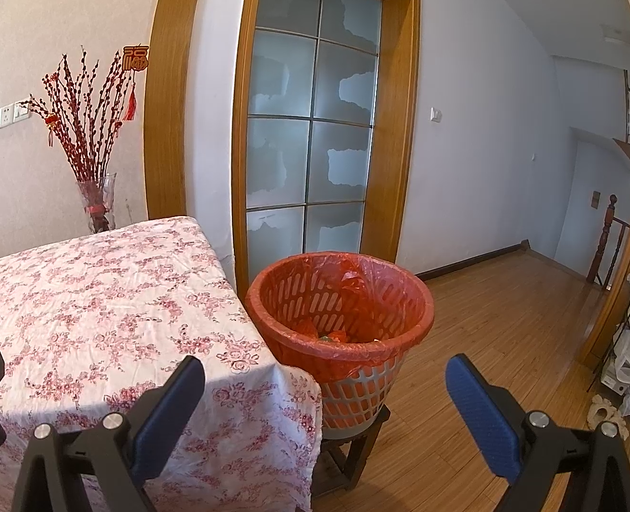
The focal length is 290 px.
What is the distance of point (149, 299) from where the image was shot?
1.195 ft

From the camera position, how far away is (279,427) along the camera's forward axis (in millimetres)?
302

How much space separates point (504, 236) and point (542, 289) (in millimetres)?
765

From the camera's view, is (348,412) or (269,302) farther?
(269,302)

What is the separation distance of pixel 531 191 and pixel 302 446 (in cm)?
376.0

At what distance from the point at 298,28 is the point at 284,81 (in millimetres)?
353

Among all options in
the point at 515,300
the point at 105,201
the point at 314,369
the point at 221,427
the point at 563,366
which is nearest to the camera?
the point at 221,427

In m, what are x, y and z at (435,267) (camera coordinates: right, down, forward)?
(0.962, 0.082, 2.210)

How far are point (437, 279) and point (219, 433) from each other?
226.2 centimetres

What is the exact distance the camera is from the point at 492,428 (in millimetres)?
67

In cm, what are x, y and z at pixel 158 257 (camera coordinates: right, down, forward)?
(-29.4, -0.1, 49.6)

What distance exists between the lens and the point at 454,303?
1901mm

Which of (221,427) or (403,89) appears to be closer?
(221,427)

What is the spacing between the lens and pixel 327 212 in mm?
1857

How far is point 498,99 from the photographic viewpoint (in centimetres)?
191.3

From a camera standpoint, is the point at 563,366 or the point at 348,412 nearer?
the point at 348,412

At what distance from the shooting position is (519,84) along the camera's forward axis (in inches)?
79.43

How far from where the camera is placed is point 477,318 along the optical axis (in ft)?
5.674

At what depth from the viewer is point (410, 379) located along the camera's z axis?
121.9cm

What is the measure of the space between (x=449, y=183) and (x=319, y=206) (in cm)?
97.7

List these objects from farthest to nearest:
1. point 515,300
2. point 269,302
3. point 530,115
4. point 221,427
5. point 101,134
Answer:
point 530,115 → point 515,300 → point 101,134 → point 269,302 → point 221,427

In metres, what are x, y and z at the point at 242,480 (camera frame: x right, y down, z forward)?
(-0.110, 0.321, 0.323)

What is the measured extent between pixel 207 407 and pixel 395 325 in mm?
376
